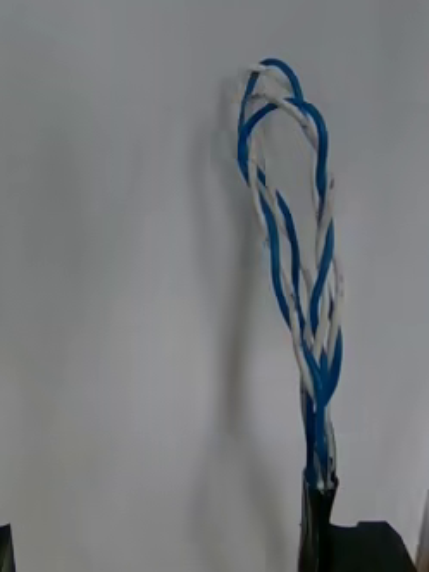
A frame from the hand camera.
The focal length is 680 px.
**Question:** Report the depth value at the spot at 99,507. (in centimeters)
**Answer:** 14.5 centimeters from the camera.

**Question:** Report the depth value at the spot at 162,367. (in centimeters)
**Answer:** 13.0 centimeters from the camera.

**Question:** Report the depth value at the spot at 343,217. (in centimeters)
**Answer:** 11.9 centimeters from the camera.

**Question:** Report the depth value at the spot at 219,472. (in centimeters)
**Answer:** 14.3 centimeters from the camera.

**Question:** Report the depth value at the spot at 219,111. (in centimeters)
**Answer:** 10.8 centimeters from the camera.

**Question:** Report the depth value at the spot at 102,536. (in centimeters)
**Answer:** 14.9 centimeters from the camera.

